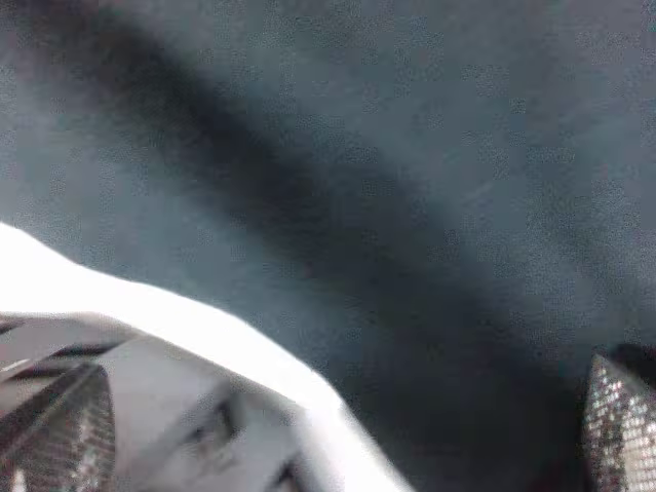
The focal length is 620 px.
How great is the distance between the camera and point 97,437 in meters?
0.10

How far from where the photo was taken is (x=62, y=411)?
9.1 cm

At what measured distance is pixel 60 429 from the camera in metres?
0.09

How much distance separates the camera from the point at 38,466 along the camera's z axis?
0.08m

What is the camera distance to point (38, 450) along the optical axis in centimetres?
8.4

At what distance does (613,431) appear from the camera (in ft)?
0.33
